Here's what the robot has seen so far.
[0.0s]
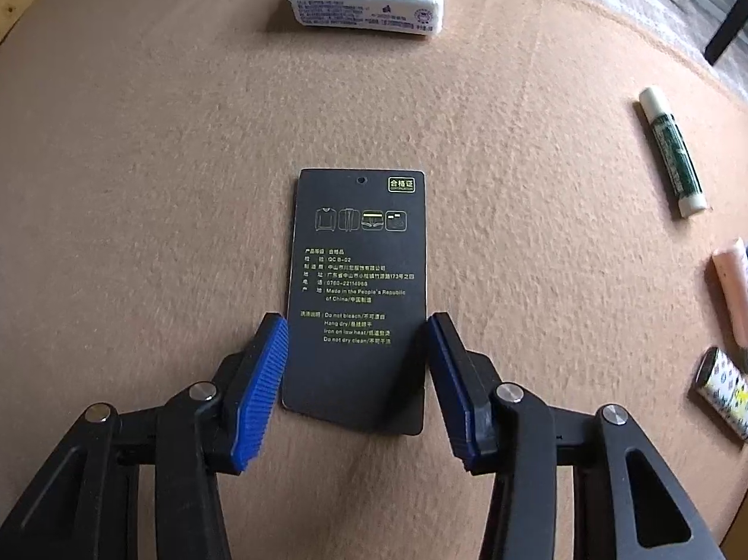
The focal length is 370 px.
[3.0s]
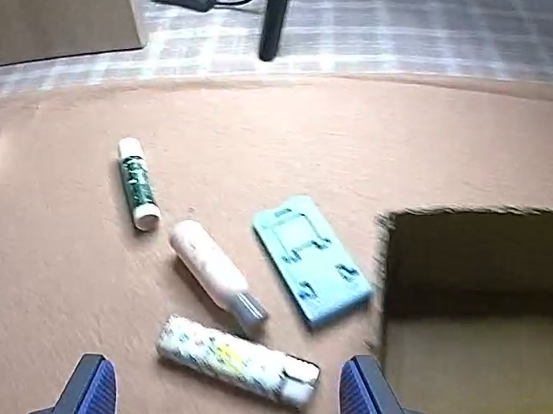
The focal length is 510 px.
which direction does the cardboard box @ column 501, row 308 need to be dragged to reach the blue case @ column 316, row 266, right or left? Left
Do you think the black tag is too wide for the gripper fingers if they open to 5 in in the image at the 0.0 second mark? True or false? False
